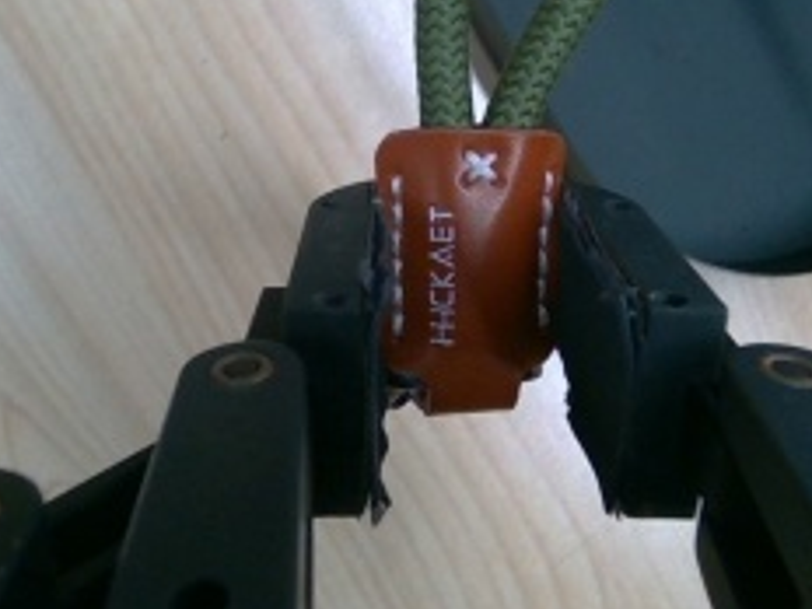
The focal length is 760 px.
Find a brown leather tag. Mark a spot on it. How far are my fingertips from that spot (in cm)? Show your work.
Where the fingertips would meet: at (465, 246), depth: about 11.2 cm
Brown leather tag: at (463, 180), depth: about 9.2 cm
Forward = object depth - fingertip depth = 9.2 - 11.2 = -2.0 cm
Right of the fingertips: about -0.2 cm
Down from the fingertips: about -0.9 cm
Straight-line distance = sqrt(forward^2 + right^2 + down^2) = sqrt((-2.0)^2 + (-0.2)^2 + (-0.9)^2) = 2.2 cm
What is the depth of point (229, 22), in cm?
24.0
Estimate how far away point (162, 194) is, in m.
0.238
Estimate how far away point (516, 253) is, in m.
0.094
